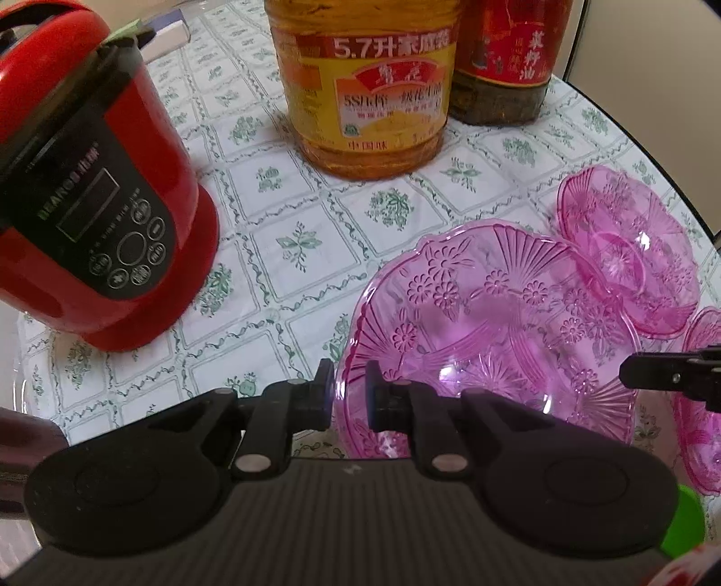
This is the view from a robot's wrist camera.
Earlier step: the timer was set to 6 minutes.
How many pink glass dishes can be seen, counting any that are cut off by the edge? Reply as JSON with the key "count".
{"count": 3}
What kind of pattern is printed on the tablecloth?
Green leafy sprigs in a lattice
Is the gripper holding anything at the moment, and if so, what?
The gripper doesn't appear to be holding anything, as its jaws are open and empty.
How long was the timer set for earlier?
The timer was set for 6 minutes.
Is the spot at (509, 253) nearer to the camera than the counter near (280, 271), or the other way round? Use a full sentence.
In this photo, of the counter near (280, 271) and the spot at (509, 253), the one closer to the camera is the spot at (509, 253).
